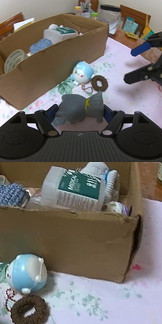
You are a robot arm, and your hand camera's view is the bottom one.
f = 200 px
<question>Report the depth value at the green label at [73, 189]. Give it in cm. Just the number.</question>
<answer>26.0</answer>
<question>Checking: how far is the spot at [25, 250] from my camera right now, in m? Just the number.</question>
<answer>0.237</answer>
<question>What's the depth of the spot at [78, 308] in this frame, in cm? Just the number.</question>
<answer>22.1</answer>
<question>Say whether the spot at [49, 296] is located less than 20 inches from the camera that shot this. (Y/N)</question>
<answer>Y</answer>
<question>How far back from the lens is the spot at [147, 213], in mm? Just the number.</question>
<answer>353</answer>
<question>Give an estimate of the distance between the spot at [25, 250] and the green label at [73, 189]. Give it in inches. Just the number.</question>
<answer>4.0</answer>
